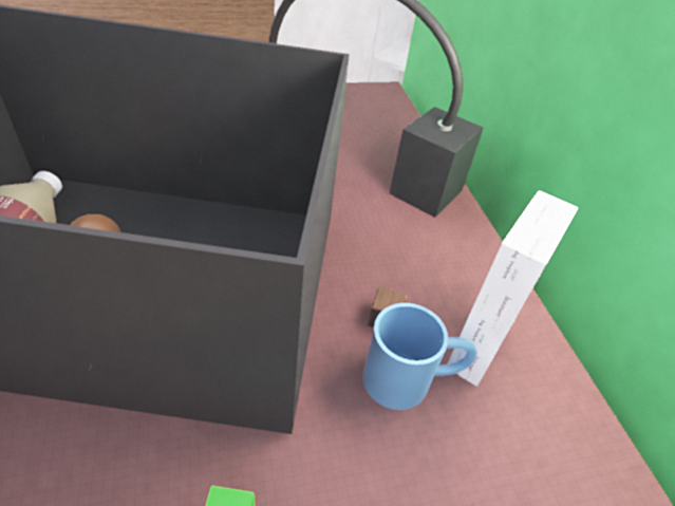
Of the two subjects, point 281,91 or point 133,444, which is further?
point 281,91

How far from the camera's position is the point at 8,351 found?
1.309 feet

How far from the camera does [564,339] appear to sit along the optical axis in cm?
55.5

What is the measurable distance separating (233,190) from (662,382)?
1.654 feet

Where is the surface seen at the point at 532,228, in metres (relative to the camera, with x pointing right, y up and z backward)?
(0.157, 0.020, -0.404)

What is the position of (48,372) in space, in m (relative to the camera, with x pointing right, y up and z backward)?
(-0.240, -0.099, -0.416)

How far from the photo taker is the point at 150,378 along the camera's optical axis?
0.41 m

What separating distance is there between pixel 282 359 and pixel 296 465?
0.401 ft

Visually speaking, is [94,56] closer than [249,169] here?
Yes

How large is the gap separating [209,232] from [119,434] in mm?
259

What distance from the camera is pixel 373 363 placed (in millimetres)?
454

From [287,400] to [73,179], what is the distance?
0.45 m

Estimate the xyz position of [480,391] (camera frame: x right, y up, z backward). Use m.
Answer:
(0.142, -0.137, -0.498)

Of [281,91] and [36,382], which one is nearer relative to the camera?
[36,382]

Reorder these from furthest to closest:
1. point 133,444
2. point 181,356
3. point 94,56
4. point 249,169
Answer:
point 249,169 → point 94,56 → point 133,444 → point 181,356

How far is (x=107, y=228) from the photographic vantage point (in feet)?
1.75

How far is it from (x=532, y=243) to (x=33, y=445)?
1.449ft

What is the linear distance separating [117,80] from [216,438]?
0.39 m

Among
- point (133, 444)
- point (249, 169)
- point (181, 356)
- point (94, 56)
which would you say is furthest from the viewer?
point (249, 169)

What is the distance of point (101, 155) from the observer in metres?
0.62

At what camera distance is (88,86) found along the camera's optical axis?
1.831 feet

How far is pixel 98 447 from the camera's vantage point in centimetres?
42.4

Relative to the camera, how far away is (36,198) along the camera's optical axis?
0.54 m
